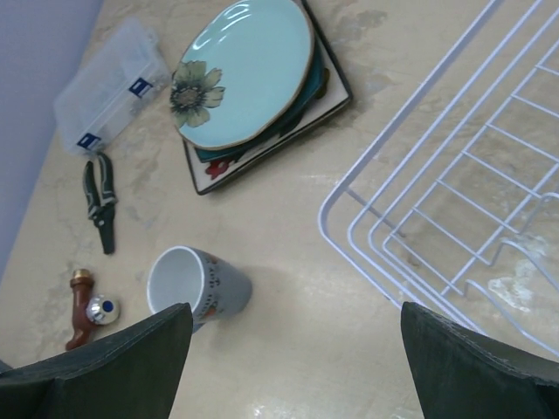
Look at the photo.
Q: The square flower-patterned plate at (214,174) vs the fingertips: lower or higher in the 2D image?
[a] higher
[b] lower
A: a
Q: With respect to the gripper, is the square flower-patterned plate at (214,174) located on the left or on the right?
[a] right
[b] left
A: b
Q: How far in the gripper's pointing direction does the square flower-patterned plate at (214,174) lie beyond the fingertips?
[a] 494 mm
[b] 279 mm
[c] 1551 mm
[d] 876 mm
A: b
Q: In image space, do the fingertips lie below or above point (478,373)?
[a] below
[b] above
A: b
